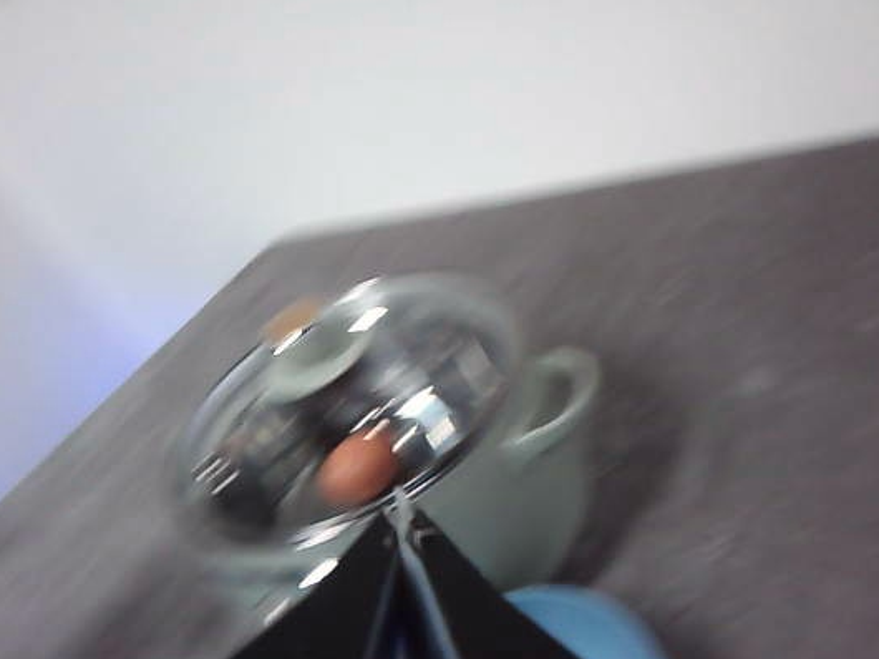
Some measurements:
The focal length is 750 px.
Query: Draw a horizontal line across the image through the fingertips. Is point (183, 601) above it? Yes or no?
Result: No.
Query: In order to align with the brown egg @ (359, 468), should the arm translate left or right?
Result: Left.
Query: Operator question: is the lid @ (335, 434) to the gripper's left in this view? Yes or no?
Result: Yes.
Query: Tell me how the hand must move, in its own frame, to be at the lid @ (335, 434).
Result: 0.048 m to the left, 0.161 m down, 0.382 m forward.
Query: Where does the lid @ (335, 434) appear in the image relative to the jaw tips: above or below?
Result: Above.
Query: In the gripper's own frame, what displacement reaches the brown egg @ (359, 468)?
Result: 0.028 m to the left, 0.155 m down, 0.316 m forward.
